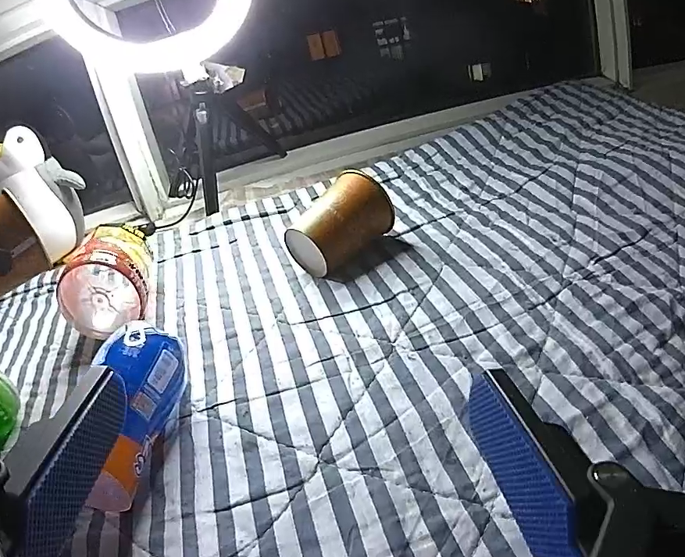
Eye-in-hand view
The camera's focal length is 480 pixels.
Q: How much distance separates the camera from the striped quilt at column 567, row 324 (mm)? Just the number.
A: 325
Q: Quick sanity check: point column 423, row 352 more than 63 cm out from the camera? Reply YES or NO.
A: NO
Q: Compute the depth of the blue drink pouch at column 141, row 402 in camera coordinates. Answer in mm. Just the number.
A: 278
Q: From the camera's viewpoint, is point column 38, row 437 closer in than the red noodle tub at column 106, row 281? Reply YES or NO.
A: YES
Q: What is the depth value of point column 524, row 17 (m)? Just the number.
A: 0.74
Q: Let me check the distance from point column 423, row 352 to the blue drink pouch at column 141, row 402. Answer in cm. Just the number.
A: 19
